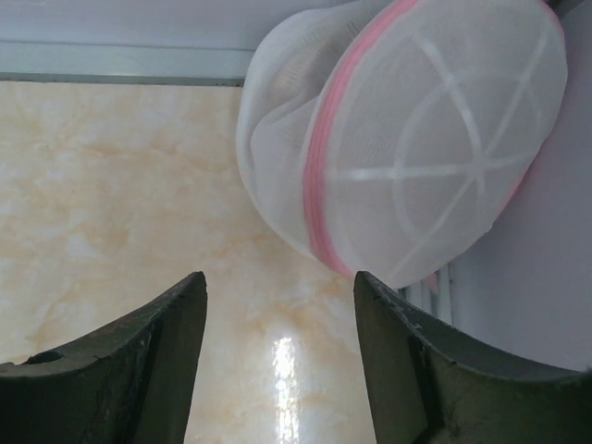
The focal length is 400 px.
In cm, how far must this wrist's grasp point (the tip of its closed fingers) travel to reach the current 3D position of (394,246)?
7.3

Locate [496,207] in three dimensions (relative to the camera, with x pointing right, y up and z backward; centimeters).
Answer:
(11.0, 0.8, -22.0)

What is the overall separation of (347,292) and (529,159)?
0.13 metres

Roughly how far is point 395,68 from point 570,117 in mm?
110

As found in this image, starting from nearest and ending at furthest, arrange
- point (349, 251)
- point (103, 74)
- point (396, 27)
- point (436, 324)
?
point (436, 324) → point (396, 27) → point (349, 251) → point (103, 74)

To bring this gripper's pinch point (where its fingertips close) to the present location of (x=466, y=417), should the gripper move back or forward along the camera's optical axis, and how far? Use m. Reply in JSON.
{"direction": "back", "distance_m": 0.091}

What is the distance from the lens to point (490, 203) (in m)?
0.21

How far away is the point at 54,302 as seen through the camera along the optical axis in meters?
0.24

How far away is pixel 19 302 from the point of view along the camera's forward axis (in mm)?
236

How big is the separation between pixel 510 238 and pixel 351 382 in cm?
13.7

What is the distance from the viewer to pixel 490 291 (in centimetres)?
27.0

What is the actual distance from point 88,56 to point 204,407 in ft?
0.78

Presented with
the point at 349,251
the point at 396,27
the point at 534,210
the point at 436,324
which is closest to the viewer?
the point at 436,324

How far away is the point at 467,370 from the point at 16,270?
263mm

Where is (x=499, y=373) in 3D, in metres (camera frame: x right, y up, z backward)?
(0.031, -0.023, -0.061)

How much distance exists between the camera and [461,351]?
7.8 cm

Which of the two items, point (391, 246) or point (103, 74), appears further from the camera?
point (103, 74)

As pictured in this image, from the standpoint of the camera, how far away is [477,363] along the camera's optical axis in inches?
2.72

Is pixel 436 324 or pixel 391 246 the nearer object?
pixel 436 324

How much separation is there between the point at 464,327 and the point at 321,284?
0.11 m

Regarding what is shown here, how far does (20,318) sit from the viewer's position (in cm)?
23.5

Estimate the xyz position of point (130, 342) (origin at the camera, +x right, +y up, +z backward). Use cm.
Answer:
(-3.4, -2.5, -8.1)

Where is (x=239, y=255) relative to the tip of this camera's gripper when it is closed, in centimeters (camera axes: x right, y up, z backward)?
(-3.1, 0.0, -11.0)

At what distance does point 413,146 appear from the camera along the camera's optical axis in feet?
0.57

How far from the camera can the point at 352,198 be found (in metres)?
0.18

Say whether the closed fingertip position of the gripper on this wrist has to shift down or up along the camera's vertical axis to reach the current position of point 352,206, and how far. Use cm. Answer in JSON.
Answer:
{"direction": "up", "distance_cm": 2.8}
